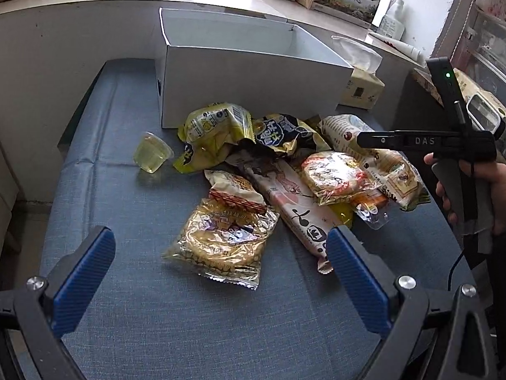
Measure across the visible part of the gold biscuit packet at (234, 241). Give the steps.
Real size ~ 7.5 cm
Edge pixels: (184, 226), (263, 250)
Apparent size = sqrt((263 - 184)**2 + (250 - 226)**2) = 83 px
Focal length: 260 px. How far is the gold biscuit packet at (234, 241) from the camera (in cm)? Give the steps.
Distance from the camera = focal length * real size / apparent size = 260 * 7.5 / 83 = 23.5 cm
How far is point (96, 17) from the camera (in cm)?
41.6
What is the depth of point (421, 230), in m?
0.29
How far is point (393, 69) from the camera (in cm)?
61.5
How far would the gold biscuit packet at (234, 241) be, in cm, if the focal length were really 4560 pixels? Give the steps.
Distance from the camera = focal length * real size / apparent size = 4560 * 7.5 / 83 = 412.0 cm
